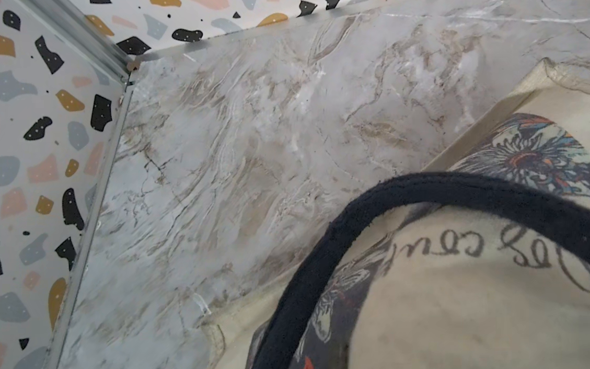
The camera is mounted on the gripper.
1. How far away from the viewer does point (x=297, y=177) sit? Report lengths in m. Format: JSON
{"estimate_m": 0.406}
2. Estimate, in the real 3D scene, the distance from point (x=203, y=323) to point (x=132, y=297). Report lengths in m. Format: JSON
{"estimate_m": 0.097}
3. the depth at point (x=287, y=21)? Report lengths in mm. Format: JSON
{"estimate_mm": 527}
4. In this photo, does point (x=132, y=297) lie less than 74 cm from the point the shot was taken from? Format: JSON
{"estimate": true}
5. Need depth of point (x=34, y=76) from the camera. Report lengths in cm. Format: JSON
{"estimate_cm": 52.1}
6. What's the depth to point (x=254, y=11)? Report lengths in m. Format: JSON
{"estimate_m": 0.535}
